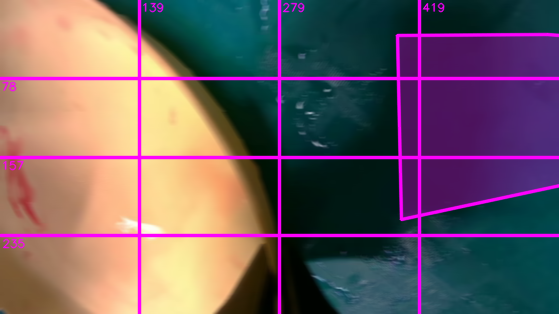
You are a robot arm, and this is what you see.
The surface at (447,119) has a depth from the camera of 7 centimetres.
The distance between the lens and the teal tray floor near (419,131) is 7 centimetres.
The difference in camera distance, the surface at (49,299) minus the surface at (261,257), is 9 centimetres.
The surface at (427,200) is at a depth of 8 centimetres.
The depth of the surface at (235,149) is 9 centimetres.
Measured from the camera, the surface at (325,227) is 9 centimetres away.
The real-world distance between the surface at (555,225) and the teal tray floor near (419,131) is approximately 4 centimetres.
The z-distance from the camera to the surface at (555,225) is 7 centimetres.
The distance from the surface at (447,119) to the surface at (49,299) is 22 centimetres.
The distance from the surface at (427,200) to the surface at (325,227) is 3 centimetres.
